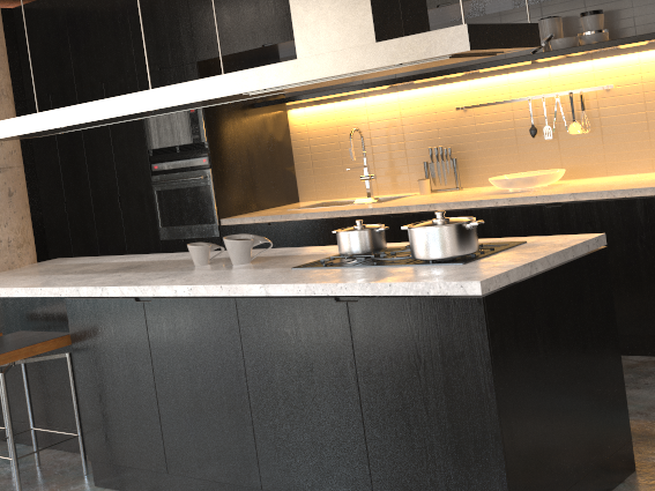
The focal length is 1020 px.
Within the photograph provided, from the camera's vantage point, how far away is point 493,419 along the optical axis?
11.3ft

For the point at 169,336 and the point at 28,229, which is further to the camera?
the point at 28,229

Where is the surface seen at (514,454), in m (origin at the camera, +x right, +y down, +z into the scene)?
(0.61, 0.68, 3.50)

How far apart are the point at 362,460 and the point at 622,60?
4.03 m

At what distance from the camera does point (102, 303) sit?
14.9 ft

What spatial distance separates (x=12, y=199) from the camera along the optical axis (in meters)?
5.97

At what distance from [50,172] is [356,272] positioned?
5.72 meters

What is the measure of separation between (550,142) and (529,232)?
3.79 feet

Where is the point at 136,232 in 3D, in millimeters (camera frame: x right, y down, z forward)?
(-1582, -103, 8422)

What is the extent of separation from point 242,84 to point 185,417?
141cm

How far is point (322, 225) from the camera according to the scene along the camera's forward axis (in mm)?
7233

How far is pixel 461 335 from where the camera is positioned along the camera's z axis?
345 cm

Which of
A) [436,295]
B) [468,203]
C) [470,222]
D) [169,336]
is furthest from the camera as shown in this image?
[468,203]

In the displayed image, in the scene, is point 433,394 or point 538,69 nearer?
point 433,394

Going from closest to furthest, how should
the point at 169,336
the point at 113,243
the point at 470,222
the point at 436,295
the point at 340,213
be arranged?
1. the point at 436,295
2. the point at 470,222
3. the point at 169,336
4. the point at 340,213
5. the point at 113,243

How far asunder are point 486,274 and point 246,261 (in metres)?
1.48

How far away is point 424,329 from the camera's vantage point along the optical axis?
3.54 meters

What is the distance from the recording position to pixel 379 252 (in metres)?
4.37

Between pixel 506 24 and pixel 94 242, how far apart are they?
5779mm

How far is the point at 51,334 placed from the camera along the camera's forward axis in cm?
497

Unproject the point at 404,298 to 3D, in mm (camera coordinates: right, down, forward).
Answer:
(261, 179, 3560)

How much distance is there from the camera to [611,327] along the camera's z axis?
13.6 feet
